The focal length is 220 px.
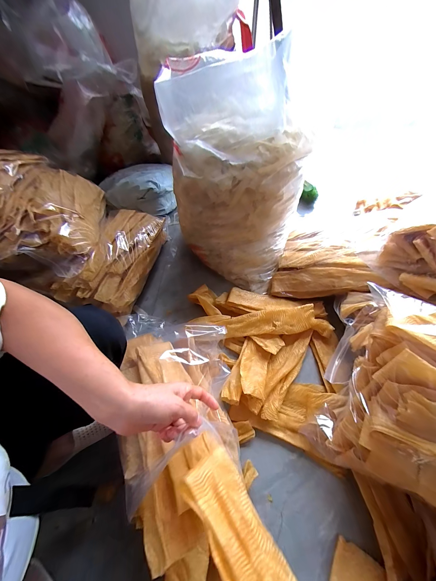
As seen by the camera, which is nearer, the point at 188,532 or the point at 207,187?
the point at 188,532

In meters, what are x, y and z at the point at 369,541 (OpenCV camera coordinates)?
(0.297, 0.491, 0.425)

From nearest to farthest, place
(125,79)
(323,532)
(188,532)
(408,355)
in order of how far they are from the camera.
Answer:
(188,532) → (408,355) → (323,532) → (125,79)

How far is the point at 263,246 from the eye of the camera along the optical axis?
70.8 cm

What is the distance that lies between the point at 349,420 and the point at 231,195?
0.57m

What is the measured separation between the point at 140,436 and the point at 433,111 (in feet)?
6.59

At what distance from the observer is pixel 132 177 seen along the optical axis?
34.29 inches

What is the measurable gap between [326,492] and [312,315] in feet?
1.34

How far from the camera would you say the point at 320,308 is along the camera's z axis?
0.67m

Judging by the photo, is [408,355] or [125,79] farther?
[125,79]

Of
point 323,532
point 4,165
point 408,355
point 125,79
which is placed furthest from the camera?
point 125,79

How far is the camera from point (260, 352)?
24.97 inches

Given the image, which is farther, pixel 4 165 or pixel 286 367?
pixel 4 165

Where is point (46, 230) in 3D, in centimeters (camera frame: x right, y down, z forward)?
(-50.0, -17.4, 63.1)

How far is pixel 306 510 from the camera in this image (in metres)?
0.47

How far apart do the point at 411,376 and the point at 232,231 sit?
52.2 centimetres

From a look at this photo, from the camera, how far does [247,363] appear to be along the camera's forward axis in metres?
0.59

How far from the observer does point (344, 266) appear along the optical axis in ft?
2.04

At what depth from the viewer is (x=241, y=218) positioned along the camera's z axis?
2.059 feet

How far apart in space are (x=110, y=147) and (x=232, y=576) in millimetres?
1413

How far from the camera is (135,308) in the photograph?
0.76 meters

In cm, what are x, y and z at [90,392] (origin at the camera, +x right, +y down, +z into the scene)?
(-14.7, 11.8, 25.0)

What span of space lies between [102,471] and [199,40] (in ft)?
3.97
